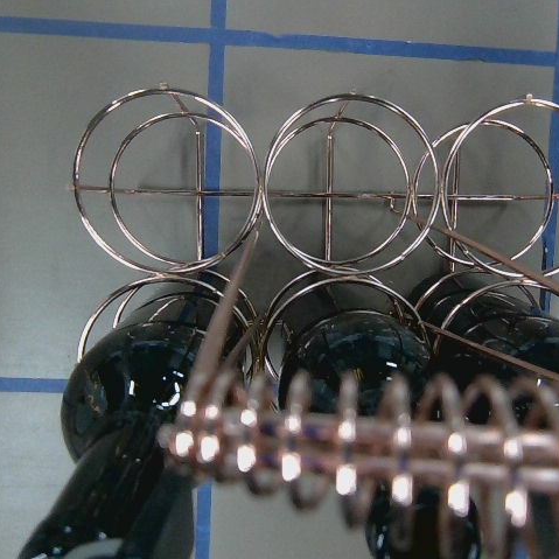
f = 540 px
(1) offset fingertips→the coiled handle bar at (404, 448), gripper frame, all three axes
Answer in centimeters. No need to be exact. Positive means right and up and forward.
Solution: 1, 2, -3
